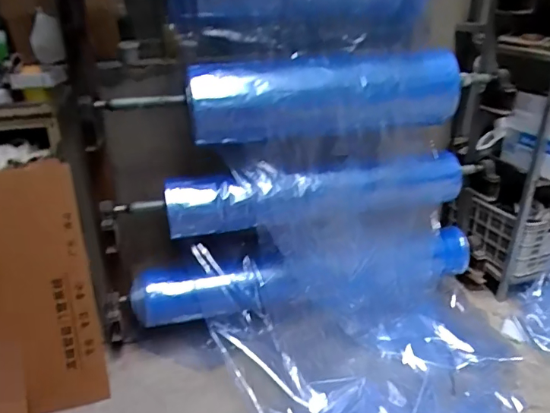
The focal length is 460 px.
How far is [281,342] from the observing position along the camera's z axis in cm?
181.4

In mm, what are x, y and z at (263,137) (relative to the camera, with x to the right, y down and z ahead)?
(-43, -255, 1683)

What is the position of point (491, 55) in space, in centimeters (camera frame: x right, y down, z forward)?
(98.4, -68.4, 208.2)

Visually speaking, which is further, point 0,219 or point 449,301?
point 449,301

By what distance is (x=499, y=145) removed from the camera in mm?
2124

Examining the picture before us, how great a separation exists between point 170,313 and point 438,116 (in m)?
1.332

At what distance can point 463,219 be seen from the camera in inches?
95.74

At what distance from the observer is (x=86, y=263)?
159.7cm

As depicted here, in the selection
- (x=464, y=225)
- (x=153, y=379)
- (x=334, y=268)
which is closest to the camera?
(x=153, y=379)

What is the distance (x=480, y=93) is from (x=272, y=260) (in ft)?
3.972

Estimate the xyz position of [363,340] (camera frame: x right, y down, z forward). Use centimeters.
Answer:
(36.8, 55.8, 191.0)

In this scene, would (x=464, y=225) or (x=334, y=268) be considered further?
(x=464, y=225)

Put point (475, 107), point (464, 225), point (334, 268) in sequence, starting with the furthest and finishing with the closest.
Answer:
point (464, 225)
point (475, 107)
point (334, 268)

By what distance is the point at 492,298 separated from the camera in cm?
233.8

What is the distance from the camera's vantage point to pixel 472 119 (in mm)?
2270

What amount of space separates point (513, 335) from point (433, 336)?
35.3cm

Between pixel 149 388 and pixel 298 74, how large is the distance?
4.108 ft

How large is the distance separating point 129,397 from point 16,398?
1.243 ft

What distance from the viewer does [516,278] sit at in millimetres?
2264

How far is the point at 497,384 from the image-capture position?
5.721 feet

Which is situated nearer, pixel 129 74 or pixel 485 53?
pixel 129 74

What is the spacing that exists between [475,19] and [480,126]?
0.539m

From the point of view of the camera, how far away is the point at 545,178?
6.580ft
